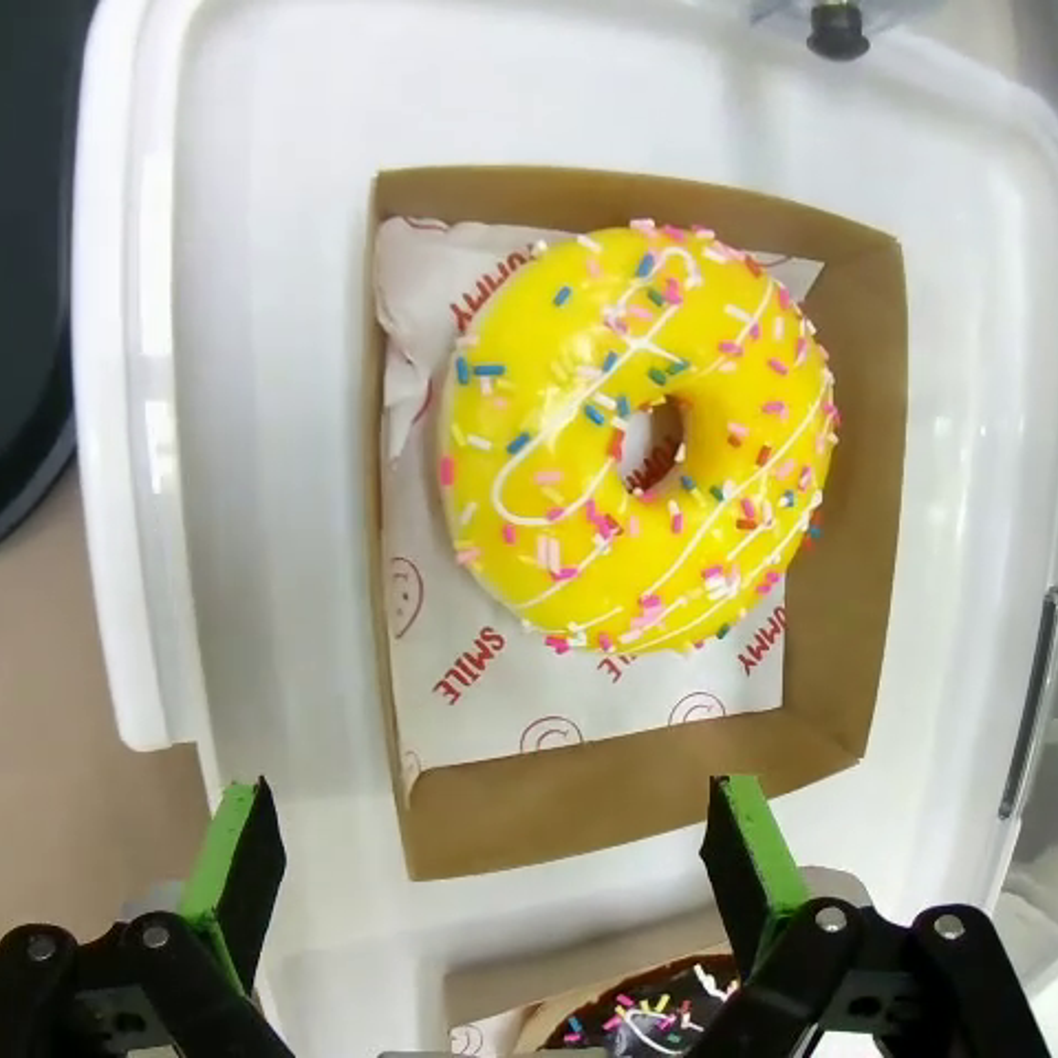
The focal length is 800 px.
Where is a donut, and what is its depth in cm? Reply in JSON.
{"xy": [627, 320], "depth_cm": 14.2}
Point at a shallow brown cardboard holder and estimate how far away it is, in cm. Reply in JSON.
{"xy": [481, 816], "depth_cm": 17.6}
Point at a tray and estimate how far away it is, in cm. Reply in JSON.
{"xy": [241, 122], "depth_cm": 13.6}
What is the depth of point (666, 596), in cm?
16.1
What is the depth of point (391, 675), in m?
0.161
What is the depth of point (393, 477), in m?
0.162
